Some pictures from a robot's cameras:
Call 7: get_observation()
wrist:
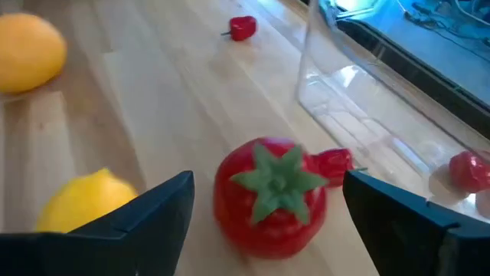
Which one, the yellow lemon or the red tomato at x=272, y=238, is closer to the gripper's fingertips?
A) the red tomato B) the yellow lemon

A) the red tomato

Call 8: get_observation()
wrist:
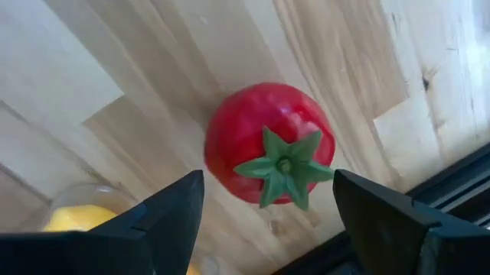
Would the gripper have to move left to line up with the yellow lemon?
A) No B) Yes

B) Yes

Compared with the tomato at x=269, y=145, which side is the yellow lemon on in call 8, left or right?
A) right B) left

B) left

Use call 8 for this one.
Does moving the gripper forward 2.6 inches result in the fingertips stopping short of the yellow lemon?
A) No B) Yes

A) No

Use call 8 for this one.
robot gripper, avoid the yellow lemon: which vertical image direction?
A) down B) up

B) up

